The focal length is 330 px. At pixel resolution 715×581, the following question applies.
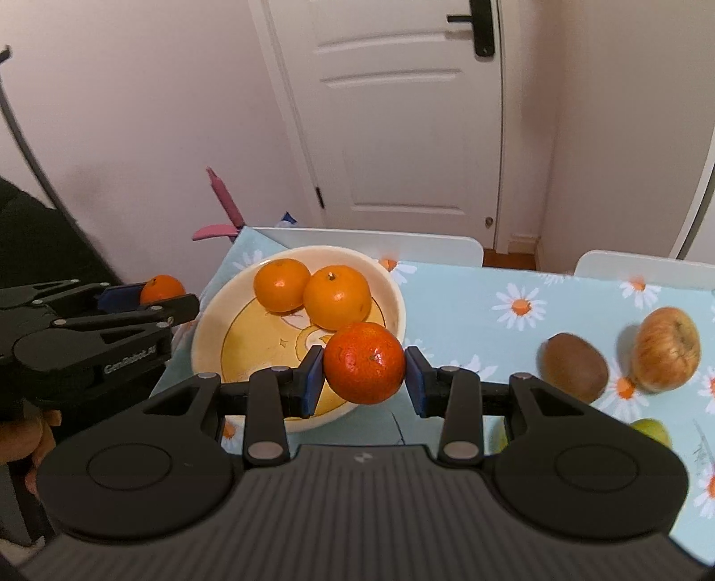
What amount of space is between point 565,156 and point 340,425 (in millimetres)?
1004

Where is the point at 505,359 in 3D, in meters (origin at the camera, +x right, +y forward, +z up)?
(0.123, 0.262, -0.069)

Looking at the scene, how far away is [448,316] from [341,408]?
0.137 meters

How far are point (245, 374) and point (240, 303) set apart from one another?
0.085 meters

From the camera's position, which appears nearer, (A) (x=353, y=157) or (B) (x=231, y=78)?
(B) (x=231, y=78)

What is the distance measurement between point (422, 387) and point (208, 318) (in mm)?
272

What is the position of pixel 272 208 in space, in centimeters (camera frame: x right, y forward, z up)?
(-34.5, 122.8, 27.0)

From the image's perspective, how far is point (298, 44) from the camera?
0.941 meters

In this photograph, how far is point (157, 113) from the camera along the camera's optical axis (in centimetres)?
65.0

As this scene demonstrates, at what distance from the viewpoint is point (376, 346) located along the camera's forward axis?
0.412 ft

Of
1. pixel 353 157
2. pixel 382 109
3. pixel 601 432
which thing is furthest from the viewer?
pixel 353 157

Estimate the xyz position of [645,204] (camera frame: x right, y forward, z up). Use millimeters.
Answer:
(450, 379, 117)

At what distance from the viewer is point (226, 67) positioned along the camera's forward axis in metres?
0.838

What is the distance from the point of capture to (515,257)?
4.429 feet

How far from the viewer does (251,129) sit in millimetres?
1027

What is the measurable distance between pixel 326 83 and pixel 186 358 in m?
1.079

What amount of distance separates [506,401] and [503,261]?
54.54 inches

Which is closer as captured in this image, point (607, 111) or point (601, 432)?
point (601, 432)

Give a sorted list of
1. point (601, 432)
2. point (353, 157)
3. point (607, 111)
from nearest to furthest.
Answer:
point (601, 432) < point (607, 111) < point (353, 157)

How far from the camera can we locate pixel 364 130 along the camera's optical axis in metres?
1.150

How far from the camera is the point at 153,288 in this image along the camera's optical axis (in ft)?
0.609

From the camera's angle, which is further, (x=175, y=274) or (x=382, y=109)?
(x=382, y=109)

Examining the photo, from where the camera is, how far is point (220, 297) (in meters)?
0.327
